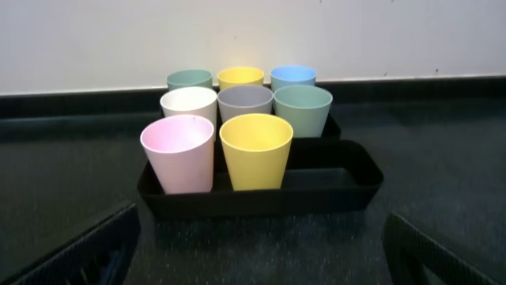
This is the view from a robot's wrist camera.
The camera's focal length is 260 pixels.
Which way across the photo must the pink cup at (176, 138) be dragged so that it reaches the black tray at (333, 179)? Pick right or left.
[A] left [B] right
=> B
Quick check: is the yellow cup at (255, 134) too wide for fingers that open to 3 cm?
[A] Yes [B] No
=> A
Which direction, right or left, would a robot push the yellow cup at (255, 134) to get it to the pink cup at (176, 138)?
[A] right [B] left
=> B
